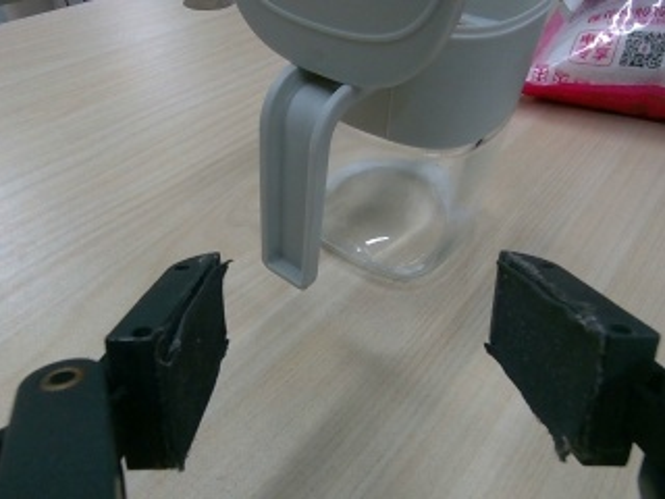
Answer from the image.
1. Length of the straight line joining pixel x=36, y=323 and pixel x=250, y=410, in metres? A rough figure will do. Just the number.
0.09
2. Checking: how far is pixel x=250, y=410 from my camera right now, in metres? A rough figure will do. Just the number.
0.15
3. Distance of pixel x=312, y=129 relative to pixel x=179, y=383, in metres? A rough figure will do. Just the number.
0.08
